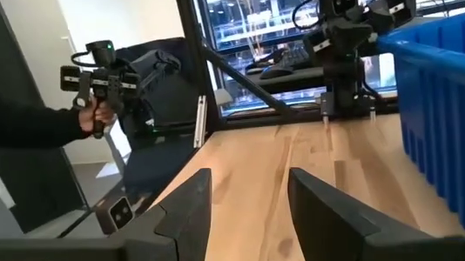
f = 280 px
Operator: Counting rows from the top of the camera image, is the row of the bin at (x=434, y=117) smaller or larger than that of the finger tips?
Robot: smaller
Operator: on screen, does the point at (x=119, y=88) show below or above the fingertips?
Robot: above
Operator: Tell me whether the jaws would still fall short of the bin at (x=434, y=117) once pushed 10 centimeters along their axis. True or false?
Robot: true
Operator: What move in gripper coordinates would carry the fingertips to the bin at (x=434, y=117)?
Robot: right 22.2 centimeters, down 3.9 centimeters, forward 20.4 centimeters
